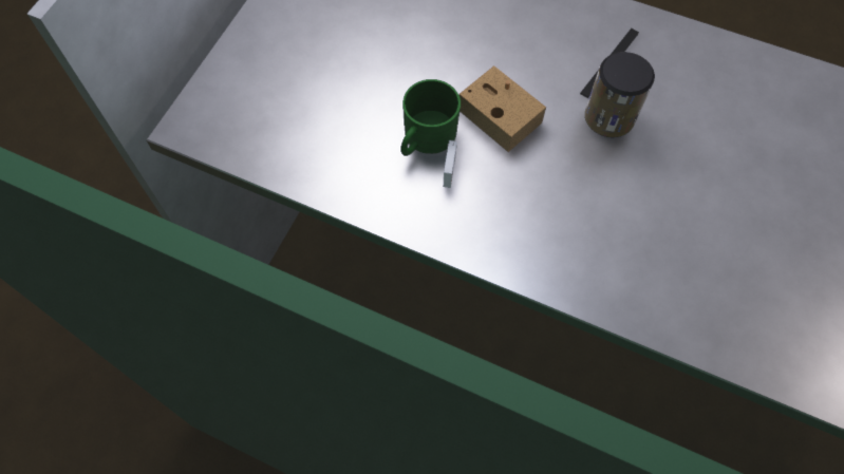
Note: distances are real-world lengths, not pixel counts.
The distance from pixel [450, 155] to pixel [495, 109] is 10.5 cm.
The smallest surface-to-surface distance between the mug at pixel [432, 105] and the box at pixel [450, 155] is 0.8 cm.
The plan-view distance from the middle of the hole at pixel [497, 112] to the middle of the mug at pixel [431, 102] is 9.4 cm.
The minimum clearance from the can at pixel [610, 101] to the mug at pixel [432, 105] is 18.8 cm.
